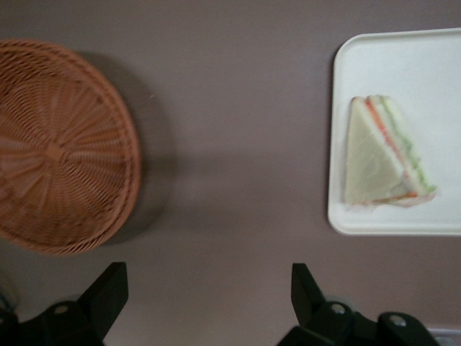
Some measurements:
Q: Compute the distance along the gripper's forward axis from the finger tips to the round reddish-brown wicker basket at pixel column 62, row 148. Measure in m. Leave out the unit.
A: 0.261
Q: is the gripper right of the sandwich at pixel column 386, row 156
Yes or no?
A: no
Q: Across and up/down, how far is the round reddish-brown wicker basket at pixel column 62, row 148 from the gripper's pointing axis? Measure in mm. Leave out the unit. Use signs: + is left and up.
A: (238, 52)
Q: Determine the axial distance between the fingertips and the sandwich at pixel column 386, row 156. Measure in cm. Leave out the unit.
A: 17.2
